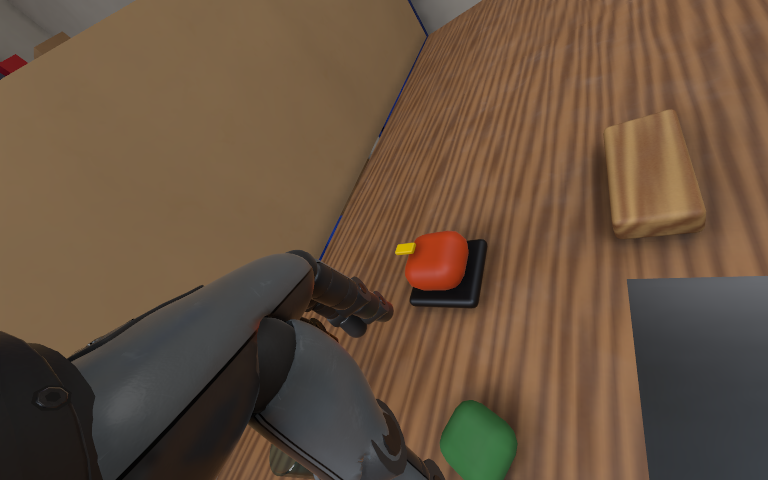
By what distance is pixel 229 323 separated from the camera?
7.1 cm

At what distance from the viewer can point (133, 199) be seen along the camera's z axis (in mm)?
395

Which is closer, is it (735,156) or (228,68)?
(735,156)

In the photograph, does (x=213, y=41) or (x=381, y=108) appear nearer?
(x=213, y=41)

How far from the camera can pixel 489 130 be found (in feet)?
1.691

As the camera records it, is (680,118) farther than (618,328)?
Yes

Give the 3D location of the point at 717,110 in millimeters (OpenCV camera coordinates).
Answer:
(337, -131, 302)

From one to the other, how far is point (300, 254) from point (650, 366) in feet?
0.872

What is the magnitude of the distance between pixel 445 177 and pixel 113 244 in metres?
0.478

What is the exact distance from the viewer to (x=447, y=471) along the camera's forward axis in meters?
0.260

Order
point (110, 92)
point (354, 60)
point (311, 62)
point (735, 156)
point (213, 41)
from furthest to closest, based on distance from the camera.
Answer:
point (354, 60), point (311, 62), point (213, 41), point (110, 92), point (735, 156)

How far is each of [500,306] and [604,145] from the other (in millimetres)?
211

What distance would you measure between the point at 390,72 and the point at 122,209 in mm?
759

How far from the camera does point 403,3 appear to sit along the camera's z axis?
3.221 ft

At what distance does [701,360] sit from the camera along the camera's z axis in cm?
20.8

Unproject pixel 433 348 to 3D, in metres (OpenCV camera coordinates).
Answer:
(0.056, 0.122, 0.337)

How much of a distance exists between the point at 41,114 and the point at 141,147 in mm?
91

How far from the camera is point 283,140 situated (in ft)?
1.897

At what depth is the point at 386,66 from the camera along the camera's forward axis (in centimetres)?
86.7

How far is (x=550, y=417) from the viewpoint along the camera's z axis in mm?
240

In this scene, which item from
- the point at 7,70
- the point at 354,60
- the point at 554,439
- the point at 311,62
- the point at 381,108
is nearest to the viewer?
the point at 554,439

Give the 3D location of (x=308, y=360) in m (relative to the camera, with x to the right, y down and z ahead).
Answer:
(-0.020, 0.032, 0.080)

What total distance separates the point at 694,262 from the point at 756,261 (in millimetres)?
32
